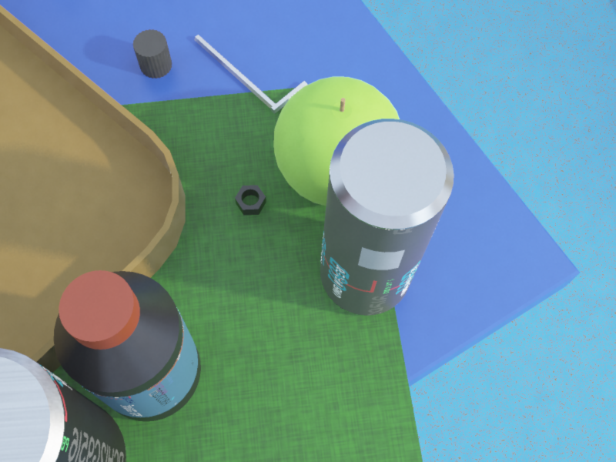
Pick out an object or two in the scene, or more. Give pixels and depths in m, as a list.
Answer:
- can (381, 212): 0.302 m
- bottle (127, 344): 0.309 m

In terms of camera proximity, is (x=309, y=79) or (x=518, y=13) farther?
(x=518, y=13)

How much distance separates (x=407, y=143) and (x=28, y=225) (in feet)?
0.806

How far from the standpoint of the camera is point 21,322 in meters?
0.416

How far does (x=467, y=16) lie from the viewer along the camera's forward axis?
160.6 centimetres

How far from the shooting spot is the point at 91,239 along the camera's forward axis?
0.436 m

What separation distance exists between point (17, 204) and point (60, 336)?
0.153 meters

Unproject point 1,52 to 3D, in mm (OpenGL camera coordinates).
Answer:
(-203, 118, -487)

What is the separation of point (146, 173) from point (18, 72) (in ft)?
0.379

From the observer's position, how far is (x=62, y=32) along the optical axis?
49.8 centimetres

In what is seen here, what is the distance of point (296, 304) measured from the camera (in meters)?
0.426

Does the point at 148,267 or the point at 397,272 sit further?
the point at 148,267

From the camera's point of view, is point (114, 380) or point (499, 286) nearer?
point (114, 380)

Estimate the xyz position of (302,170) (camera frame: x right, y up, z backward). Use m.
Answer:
(-0.003, 0.033, -0.403)

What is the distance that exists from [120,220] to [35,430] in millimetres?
183

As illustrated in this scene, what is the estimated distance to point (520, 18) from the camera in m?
1.607

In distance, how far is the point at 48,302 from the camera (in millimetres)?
421

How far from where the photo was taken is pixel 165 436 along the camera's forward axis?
396 mm
